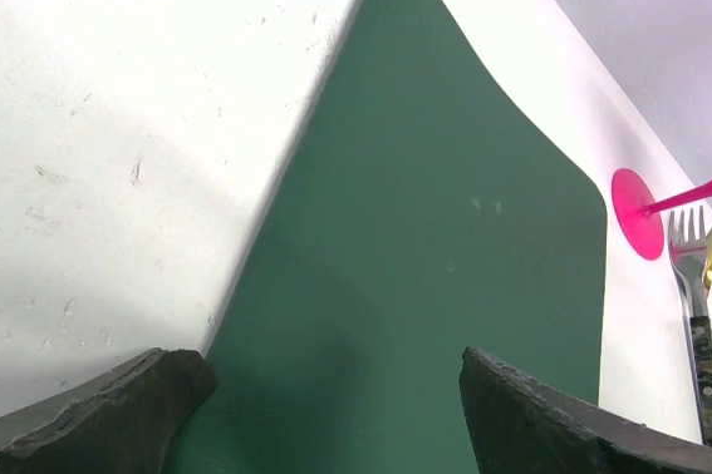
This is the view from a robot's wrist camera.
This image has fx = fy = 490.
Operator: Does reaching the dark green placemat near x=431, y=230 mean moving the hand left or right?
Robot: Right.
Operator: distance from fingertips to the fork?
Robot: 38.8 centimeters.
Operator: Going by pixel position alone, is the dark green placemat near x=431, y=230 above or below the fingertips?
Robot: Above.
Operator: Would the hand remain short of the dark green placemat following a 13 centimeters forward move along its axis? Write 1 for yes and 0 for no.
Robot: 0
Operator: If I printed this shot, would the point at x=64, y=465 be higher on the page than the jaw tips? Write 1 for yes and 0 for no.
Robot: 0.
